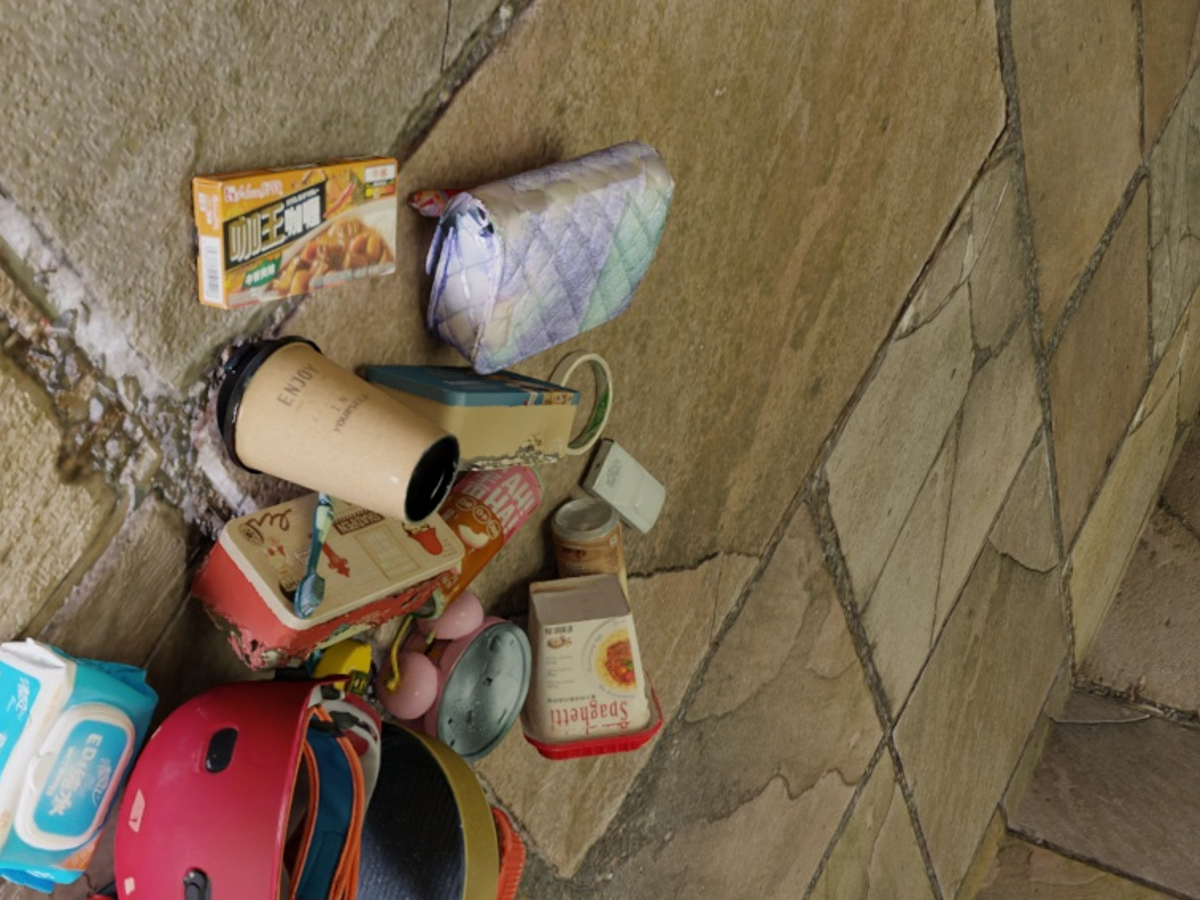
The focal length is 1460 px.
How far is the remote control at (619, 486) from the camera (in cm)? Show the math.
Edges: (591, 459), (660, 515)
Physical size parallel to the image plane ~ 7.9 cm
Apparent size = sqrt((660 - 591)**2 + (515 - 459)**2) = 89 px
Distance from the camera = focal length * physical size / apparent size = 1460 * 7.9 / 89 = 129.6 cm
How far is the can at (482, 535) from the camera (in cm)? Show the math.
Edges: (539, 477), (417, 614)
Physical size parallel to the image plane ~ 13.6 cm
Apparent size = sqrt((539 - 417)**2 + (614 - 477)**2) = 183 px
Distance from the camera = focal length * physical size / apparent size = 1460 * 13.6 / 183 = 108.5 cm
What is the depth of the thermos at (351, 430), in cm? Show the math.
Edges: (218, 382), (459, 463)
Physical size parallel to the image plane ~ 15.6 cm
Apparent size = sqrt((459 - 218)**2 + (463 - 382)**2) = 254 px
Distance from the camera = focal length * physical size / apparent size = 1460 * 15.6 / 254 = 89.7 cm
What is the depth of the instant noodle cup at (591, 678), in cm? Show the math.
Edges: (591, 574), (591, 756)
Physical size parallel to the image plane ~ 15.1 cm
Apparent size = 756 - 574 = 182 px
Distance from the camera = focal length * physical size / apparent size = 1460 * 15.1 / 182 = 121.1 cm
